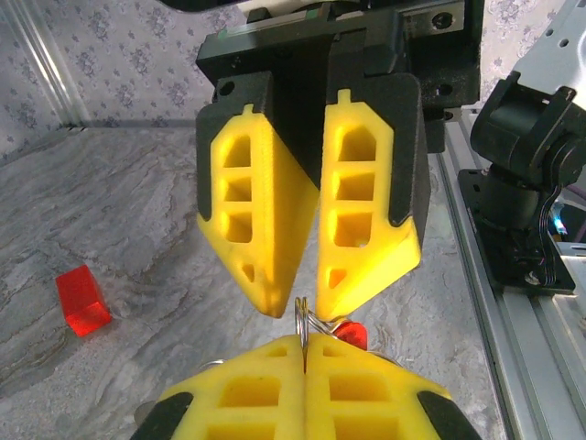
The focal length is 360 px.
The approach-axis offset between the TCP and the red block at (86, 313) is 18 centimetres.
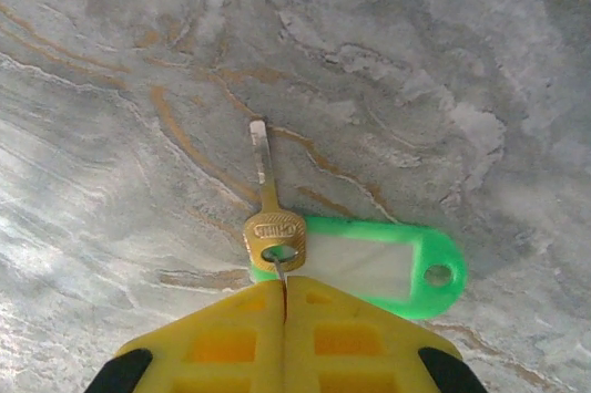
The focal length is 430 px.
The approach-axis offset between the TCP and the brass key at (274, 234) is 1 centimetre.
